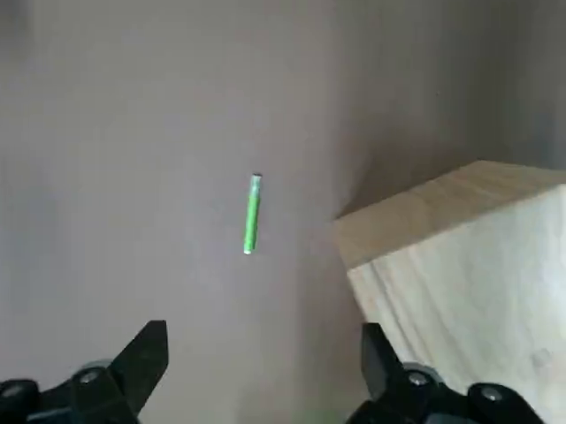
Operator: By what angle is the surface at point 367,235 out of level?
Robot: 90°
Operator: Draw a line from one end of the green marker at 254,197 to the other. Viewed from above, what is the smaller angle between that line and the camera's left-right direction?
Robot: 83°
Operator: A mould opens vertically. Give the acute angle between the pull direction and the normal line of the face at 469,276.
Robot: 2°
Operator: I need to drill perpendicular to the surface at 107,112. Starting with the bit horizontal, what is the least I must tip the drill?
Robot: 90°
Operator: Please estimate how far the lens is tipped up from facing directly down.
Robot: 12°
